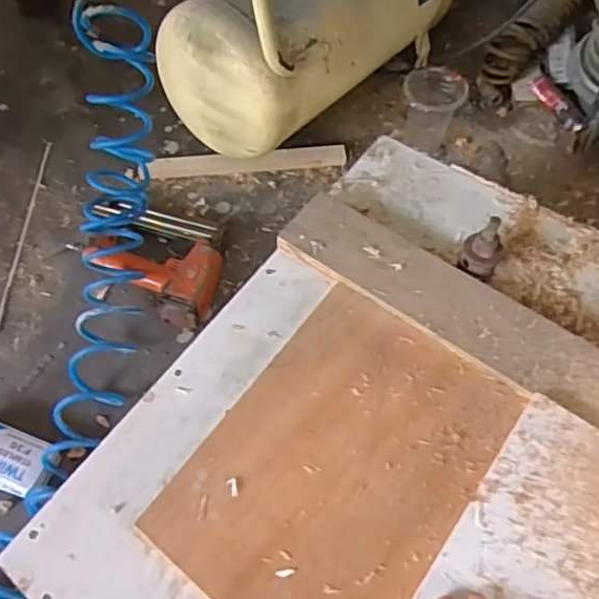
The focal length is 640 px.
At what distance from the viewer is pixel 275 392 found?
560 mm

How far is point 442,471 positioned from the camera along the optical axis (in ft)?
1.74

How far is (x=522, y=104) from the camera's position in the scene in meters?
1.04

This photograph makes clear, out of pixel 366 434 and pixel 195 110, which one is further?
pixel 195 110

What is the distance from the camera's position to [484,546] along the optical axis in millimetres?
486

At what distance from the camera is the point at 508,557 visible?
484 millimetres

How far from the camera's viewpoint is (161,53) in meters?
0.84

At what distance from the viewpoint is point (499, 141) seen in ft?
3.30

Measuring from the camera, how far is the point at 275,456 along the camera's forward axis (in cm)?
53.2

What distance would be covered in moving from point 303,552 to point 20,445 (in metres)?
0.39

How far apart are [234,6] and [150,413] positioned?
0.50 meters

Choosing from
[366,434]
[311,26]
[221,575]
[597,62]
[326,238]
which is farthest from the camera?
[597,62]

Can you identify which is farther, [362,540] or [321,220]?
[321,220]

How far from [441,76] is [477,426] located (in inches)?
21.98

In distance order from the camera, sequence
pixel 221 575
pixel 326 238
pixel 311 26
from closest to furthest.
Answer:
pixel 221 575
pixel 326 238
pixel 311 26

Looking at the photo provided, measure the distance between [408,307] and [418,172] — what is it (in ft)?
0.57

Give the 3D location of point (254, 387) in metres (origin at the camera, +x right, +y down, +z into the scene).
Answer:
(-0.040, 0.075, 0.564)

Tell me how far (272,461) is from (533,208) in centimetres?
36.4

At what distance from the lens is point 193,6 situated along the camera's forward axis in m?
0.76

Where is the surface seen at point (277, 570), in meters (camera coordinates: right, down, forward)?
(-0.017, 0.197, 0.492)

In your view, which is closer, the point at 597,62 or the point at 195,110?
the point at 195,110

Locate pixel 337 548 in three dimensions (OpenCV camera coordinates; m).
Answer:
(0.027, 0.184, 0.502)

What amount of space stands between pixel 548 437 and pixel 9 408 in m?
0.61
